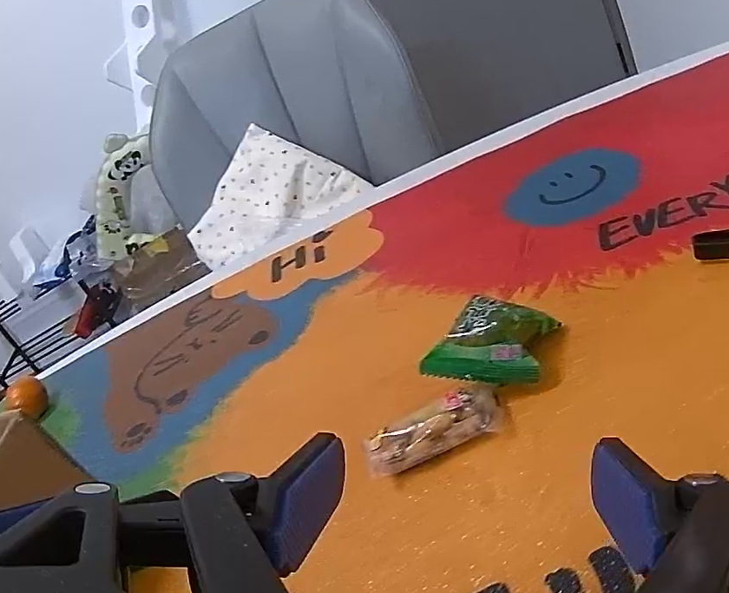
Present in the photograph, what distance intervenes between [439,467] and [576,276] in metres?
0.134

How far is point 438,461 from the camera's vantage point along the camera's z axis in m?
0.289

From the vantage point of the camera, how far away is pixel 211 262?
1.046 m

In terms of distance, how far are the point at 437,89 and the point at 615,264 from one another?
170.8 centimetres

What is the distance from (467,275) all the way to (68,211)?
201.3 centimetres

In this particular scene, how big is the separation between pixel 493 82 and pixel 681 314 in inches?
70.16

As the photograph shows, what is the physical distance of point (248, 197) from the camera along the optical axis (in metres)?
1.041

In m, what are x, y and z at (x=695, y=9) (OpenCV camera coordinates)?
(0.739, -0.668, 1.249)

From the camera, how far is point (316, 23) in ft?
3.223

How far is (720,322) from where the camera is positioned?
0.267 meters

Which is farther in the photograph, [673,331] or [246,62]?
[246,62]

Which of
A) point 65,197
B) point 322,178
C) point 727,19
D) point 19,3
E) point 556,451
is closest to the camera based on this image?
point 556,451

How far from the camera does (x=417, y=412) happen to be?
11.46 inches

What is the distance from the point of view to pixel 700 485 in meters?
0.089

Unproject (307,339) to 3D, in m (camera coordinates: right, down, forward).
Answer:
(-0.037, 0.028, 0.424)

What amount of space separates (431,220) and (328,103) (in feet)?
2.090

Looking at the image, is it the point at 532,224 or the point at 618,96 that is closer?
the point at 532,224

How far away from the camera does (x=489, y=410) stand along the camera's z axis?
0.286m

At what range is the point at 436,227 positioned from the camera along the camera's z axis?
1.502 feet

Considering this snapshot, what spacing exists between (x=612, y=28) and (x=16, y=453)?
6.623 feet

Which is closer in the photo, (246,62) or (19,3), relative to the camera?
(246,62)

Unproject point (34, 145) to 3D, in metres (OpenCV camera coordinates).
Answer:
(-1.116, -0.490, 1.929)

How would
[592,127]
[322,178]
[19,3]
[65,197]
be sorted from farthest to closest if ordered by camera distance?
[65,197], [19,3], [322,178], [592,127]
